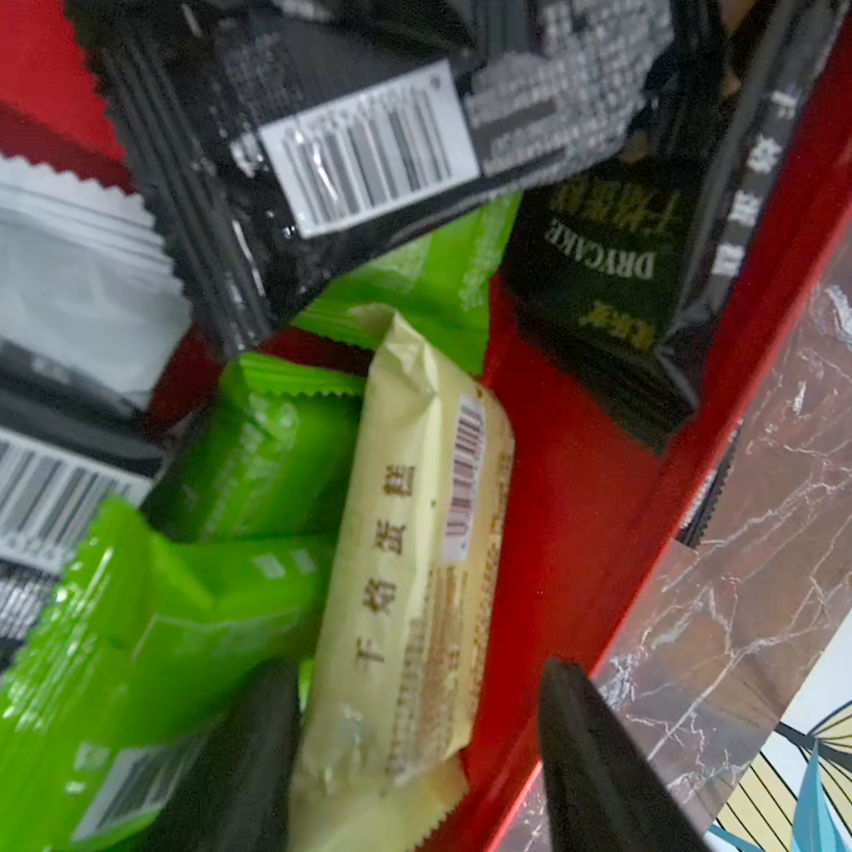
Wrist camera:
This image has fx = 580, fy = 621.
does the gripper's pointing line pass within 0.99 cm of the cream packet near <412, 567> nope
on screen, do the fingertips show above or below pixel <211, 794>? above
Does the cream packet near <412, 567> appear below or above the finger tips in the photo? above
